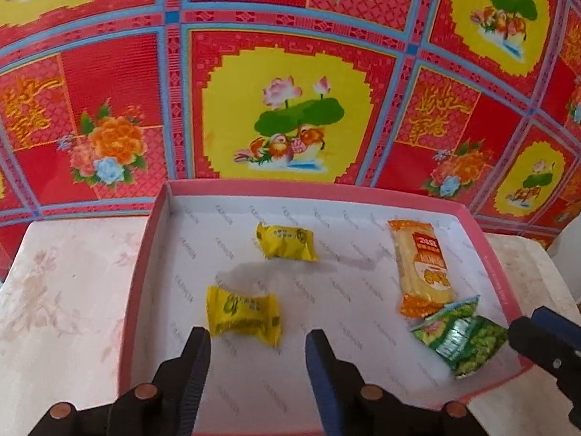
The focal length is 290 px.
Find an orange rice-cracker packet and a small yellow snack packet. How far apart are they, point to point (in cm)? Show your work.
Orange rice-cracker packet: pixel (425, 284), depth ≈ 18.1 cm
Small yellow snack packet: pixel (229, 312), depth ≈ 16.3 cm
Gap in the image plane ≈ 13.5 cm
Depth gap = 18.1 - 16.3 = 1.8 cm
Distance = √(gap in the image plane² + depth gap²) = √(13.5² + 1.8²) = 13.6 cm
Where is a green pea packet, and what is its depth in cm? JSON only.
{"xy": [465, 338], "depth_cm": 15.0}
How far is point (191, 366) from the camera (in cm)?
9.0
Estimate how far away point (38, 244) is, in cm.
19.9
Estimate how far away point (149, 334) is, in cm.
16.4
